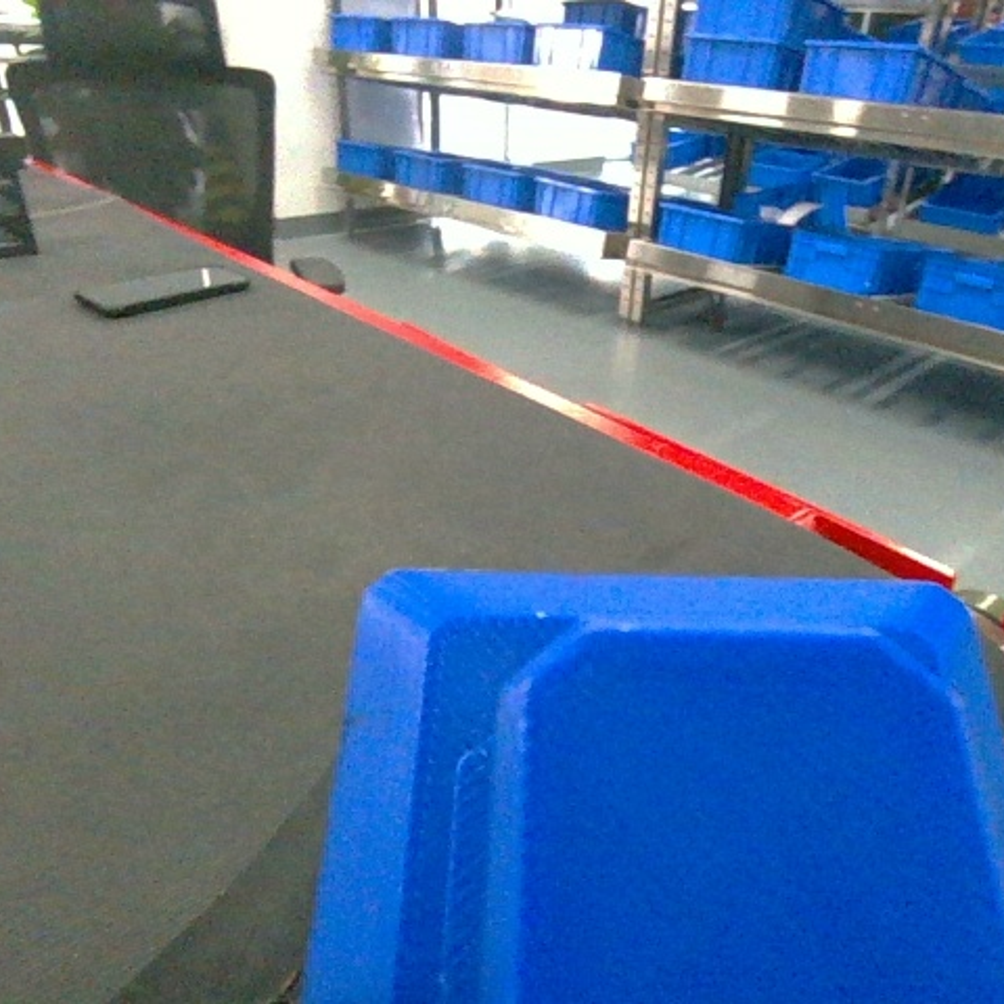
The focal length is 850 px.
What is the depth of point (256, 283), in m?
0.972
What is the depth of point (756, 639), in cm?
6.1
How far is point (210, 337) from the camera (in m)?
0.817
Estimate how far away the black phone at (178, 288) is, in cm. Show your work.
Real span ≈ 17.2 cm
Opposite edges: (84, 307), (244, 275)
Apparent span = √((244 - 84)² + (307 - 275)²) = 163 px
Distance = focal length × real span / apparent span = 850 × 17.2 / 163 = 89.7 cm
